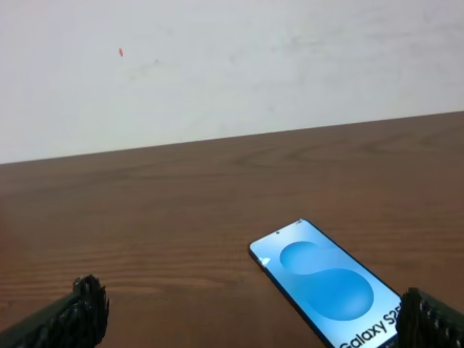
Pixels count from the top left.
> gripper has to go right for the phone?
yes
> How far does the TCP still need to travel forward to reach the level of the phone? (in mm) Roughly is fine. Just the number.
133
